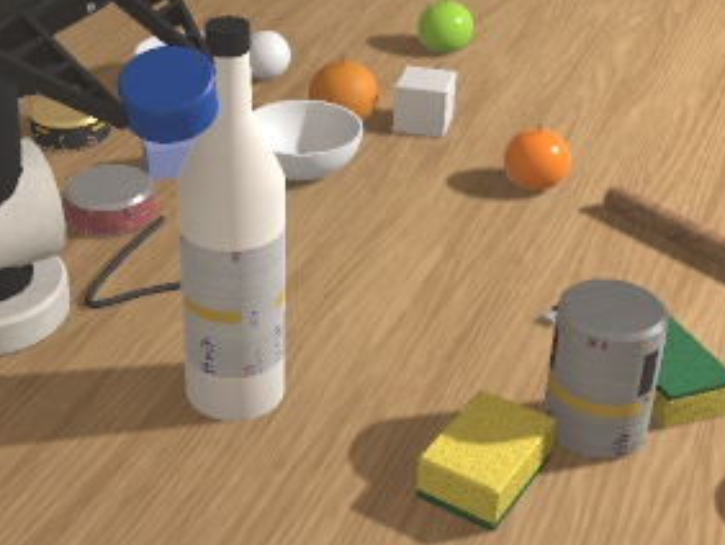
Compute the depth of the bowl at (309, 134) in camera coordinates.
130.1 centimetres.
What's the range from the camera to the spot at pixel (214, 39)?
79.7 centimetres.
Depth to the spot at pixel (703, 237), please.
114.2 centimetres.
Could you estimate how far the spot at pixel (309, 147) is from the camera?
129.7 centimetres.
